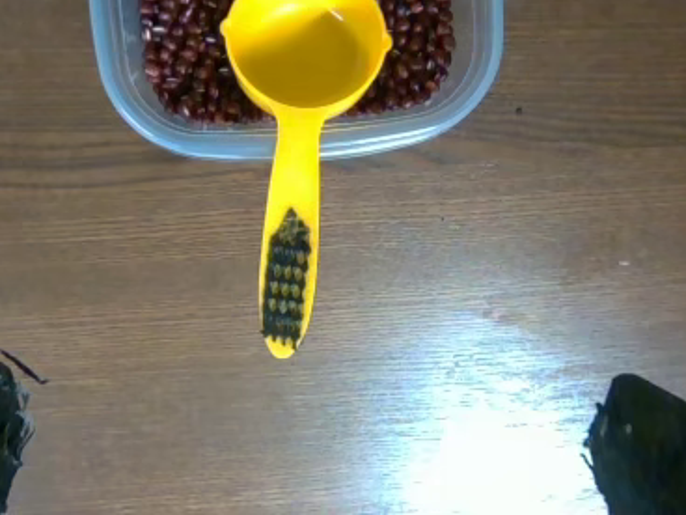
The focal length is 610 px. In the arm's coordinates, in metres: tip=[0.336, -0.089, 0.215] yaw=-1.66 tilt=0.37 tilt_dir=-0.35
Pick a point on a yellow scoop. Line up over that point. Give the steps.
Yellow scoop: pixel (306, 27)
Going straight down, the gripper lands at: (284, 260)
Offset right in the picture ~ 0.010 m
Offset up in the picture ~ 0.085 m
Picture right, in the arm's axes = (cos(yaw), sin(yaw)) = (cos(-1.66), sin(-1.66)) = (-0.089, -0.996)
Picture up, in the arm's axes = (-sin(yaw), cos(yaw)) = (0.996, -0.089)
Move = offset right * picture right + offset up * picture up = 0.010 * (-0.089, -0.996) + 0.085 * (0.996, -0.089) = (0.084, -0.018) m
Target = tip + move = (0.336, -0.089) + (0.084, -0.018) = (0.420, -0.107) m
Distance to move = sqrt(0.084**2 + (-0.018)**2) = 0.086 m
Lined up already (within 0.02 m)? 0.086 >= 0.02, so no
